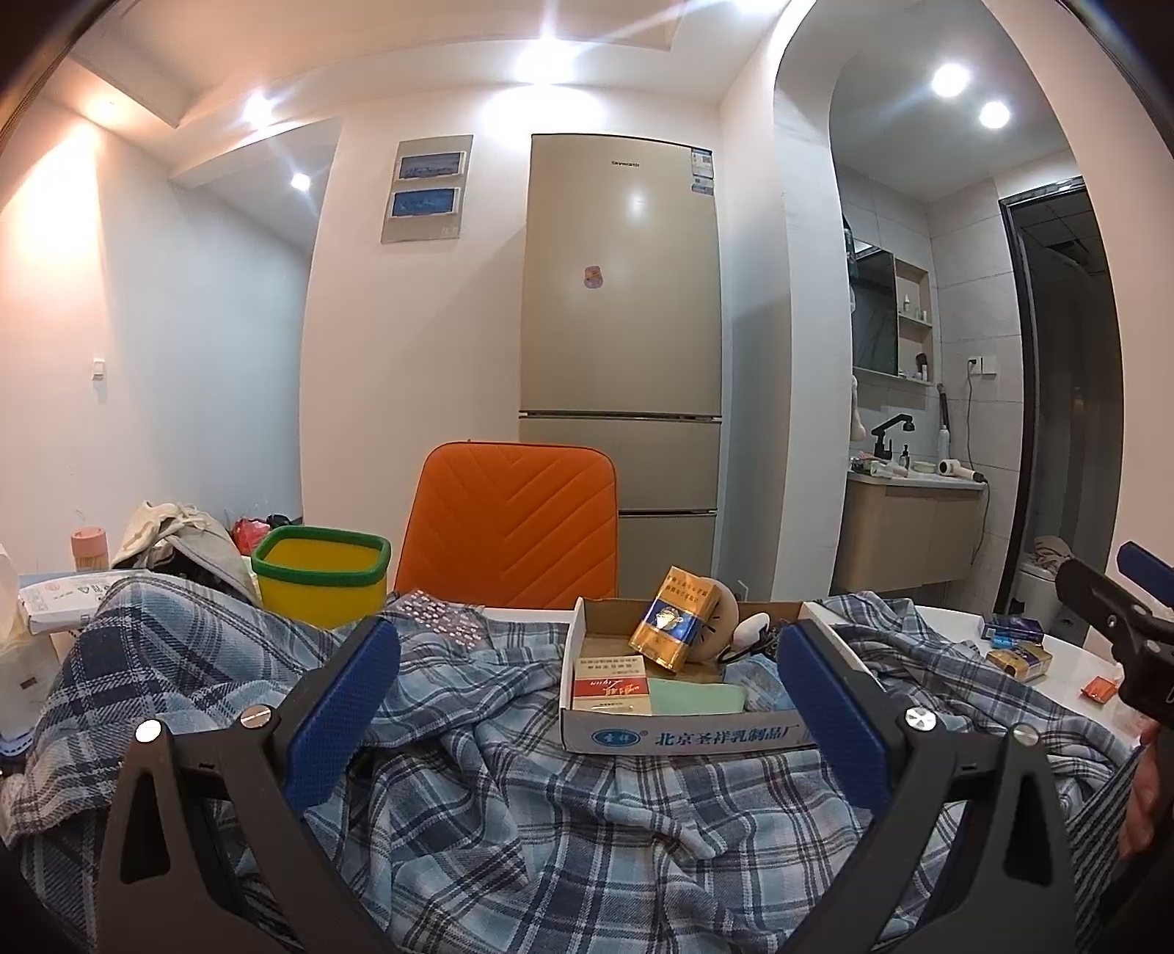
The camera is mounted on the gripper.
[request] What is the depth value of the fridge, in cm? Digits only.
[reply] 105.1
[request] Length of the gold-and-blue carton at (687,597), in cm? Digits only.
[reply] 8.5
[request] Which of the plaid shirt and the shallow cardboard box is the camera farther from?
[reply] shallow cardboard box
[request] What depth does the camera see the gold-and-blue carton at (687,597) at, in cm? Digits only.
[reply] 38.7
